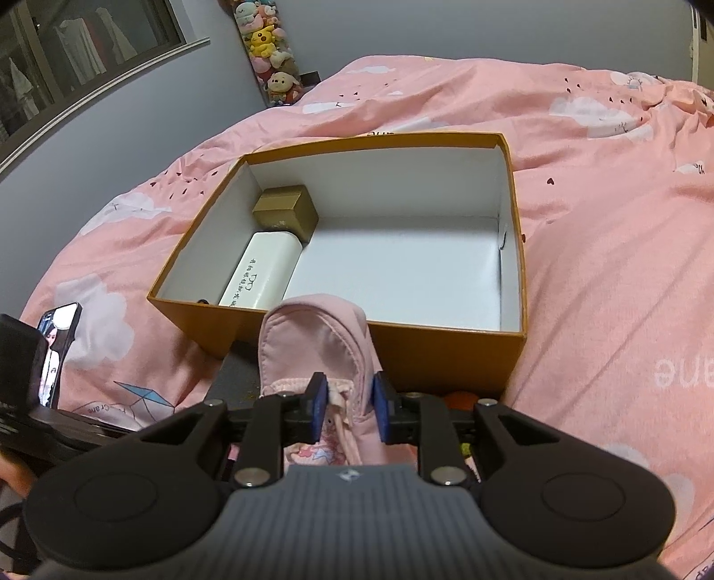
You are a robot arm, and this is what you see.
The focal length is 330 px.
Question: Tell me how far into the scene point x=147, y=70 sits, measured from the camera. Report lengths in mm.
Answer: ~1105 millimetres.

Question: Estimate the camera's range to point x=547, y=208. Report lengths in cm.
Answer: ~34.4 centimetres.

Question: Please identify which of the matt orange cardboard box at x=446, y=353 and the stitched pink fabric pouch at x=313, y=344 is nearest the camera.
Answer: The stitched pink fabric pouch.

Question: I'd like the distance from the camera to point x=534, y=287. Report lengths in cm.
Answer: ~25.2 centimetres.

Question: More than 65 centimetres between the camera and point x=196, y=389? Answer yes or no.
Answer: No.

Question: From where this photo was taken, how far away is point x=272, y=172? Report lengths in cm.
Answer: ~38.3 centimetres.

